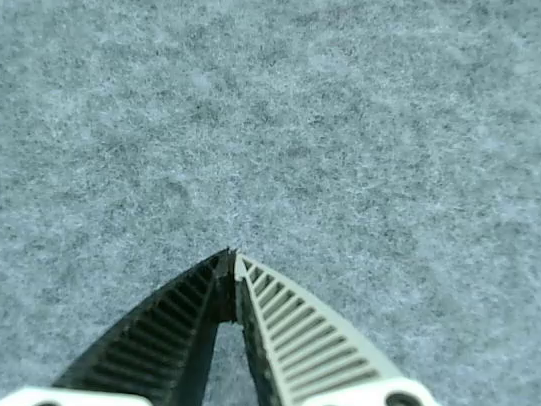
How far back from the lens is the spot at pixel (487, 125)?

It's about 0.140 meters away.

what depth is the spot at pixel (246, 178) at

That's 0.136 meters.

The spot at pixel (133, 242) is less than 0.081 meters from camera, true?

nope

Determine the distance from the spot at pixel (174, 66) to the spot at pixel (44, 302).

0.080 meters

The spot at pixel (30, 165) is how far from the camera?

Estimated at 0.135 meters.

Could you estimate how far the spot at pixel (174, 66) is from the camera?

I'd estimate 0.138 meters.

